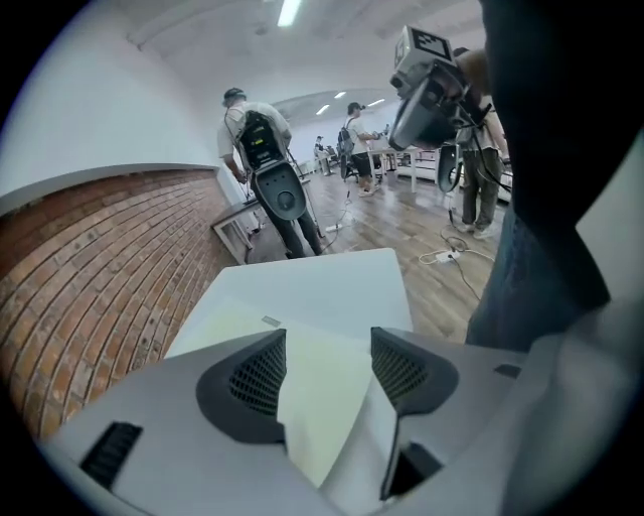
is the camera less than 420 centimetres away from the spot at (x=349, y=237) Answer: Yes.
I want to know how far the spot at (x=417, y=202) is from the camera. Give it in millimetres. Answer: 2050 millimetres.
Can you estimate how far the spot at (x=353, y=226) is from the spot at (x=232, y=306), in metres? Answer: 1.881 metres.
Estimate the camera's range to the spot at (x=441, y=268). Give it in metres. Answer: 1.062 metres.
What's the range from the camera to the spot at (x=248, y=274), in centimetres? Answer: 45.4 centimetres.
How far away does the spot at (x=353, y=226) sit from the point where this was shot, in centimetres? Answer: 203.7 centimetres.
